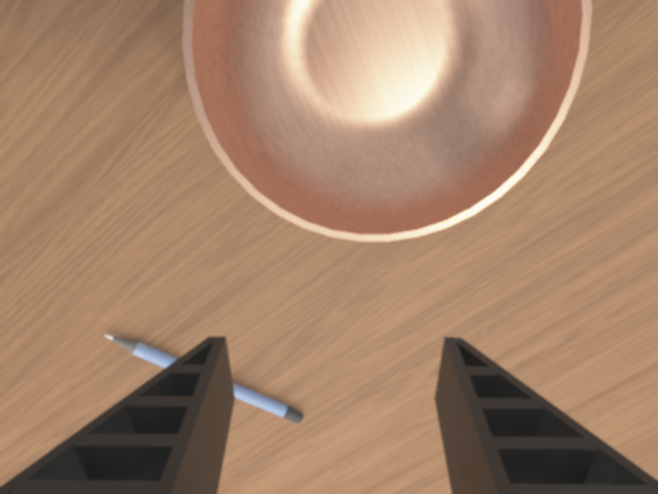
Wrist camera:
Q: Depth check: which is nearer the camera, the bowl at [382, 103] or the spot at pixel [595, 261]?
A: The bowl at [382, 103].
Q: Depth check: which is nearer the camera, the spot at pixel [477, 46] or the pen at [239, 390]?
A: The spot at pixel [477, 46].
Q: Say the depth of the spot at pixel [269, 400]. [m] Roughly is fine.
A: Looks like 0.29 meters.
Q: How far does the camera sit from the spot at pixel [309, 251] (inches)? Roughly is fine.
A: The camera is 10 inches from the spot at pixel [309, 251].
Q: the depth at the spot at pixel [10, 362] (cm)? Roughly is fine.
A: 27 centimeters from the camera.
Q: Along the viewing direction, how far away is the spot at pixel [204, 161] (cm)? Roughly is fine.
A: Roughly 22 centimeters.
